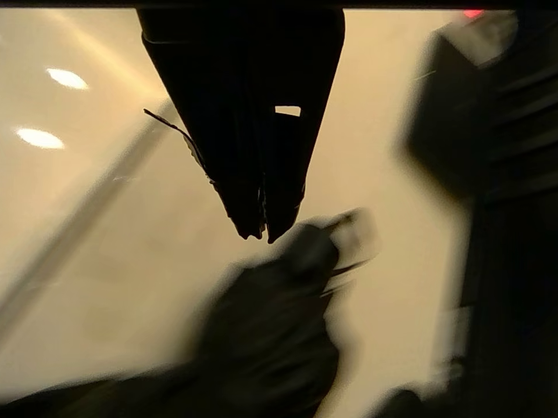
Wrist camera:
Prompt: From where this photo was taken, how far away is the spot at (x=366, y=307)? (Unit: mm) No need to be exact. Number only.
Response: 265

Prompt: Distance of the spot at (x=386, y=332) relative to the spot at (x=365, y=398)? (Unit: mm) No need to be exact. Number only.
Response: 46

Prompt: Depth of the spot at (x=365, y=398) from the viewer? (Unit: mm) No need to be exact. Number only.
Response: 248

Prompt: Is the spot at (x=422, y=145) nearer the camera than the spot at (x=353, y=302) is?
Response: No.

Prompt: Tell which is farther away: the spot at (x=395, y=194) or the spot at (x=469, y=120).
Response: spot at (x=469, y=120)

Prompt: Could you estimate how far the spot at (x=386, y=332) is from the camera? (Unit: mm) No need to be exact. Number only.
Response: 268

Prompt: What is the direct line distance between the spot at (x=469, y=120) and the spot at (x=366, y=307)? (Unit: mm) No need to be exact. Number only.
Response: 254

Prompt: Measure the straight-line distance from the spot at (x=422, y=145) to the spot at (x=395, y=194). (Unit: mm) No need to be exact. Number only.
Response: 69

